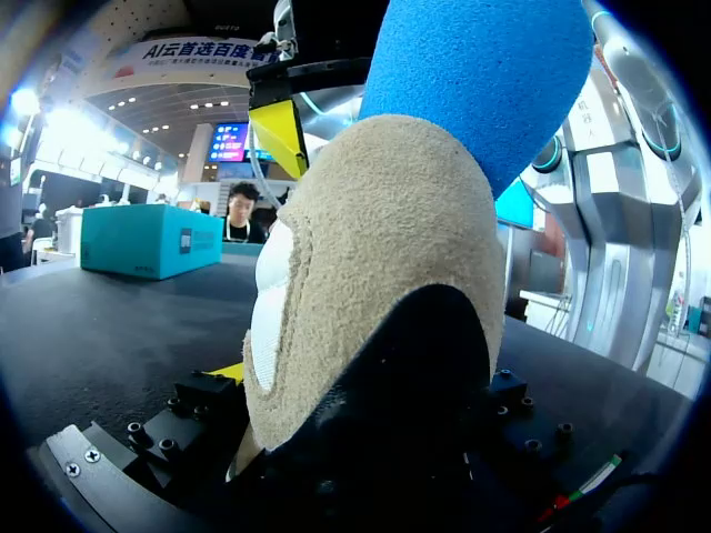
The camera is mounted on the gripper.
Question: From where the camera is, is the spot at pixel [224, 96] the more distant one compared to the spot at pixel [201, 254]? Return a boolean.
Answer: True

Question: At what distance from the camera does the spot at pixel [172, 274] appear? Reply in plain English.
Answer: The range from the camera to the spot at pixel [172, 274] is 0.368 metres.

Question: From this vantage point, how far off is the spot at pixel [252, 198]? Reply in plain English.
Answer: Measured from the camera, the spot at pixel [252, 198] is 1.433 metres away.

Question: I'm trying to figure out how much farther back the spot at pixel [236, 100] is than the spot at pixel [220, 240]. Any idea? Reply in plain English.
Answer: The distance from the camera to the spot at pixel [236, 100] minus the distance to the spot at pixel [220, 240] comes out to 3.664 metres.

